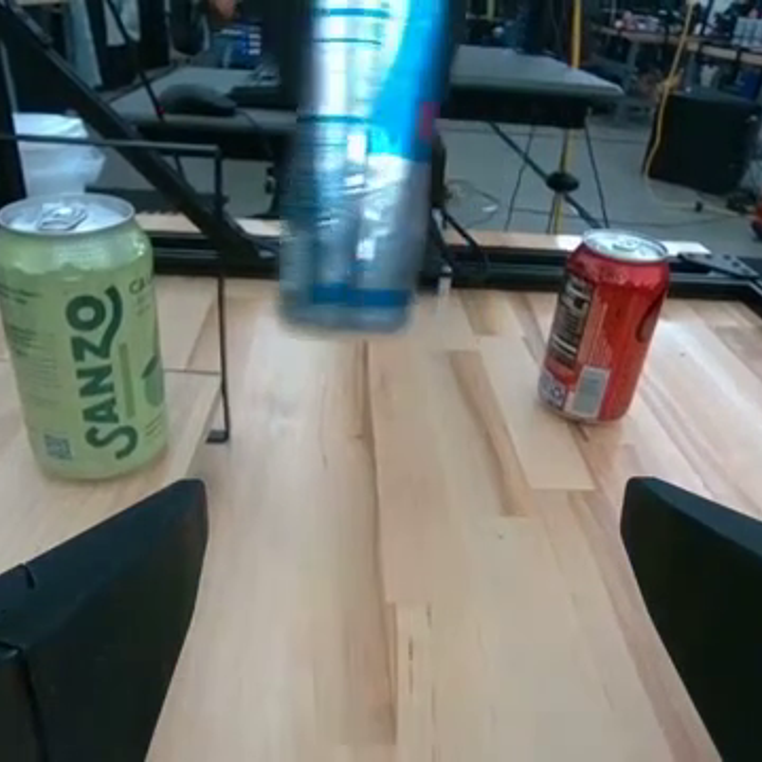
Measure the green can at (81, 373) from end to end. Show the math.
Physical size ~ 12.8 cm
Endpoints: (65, 195), (91, 477)
Apparent size = sqrt((91 - 65)**2 + (477 - 195)**2) = 283 px
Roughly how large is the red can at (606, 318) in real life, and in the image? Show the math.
Physical size ~ 12.6 cm
Endpoints: (582, 419), (627, 234)
Apparent size = sqrt((627 - 582)**2 + (419 - 234)**2) = 190 px
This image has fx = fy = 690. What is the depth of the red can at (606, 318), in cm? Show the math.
Distance from the camera = focal length * physical size / apparent size = 690 * 12.6 / 190 = 45.8 cm
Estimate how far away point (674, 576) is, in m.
0.092
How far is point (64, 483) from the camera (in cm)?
32.4
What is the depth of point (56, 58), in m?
0.581
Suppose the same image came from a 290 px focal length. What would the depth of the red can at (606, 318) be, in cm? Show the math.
Distance from the camera = focal length * physical size / apparent size = 290 * 12.6 / 190 = 19.2 cm
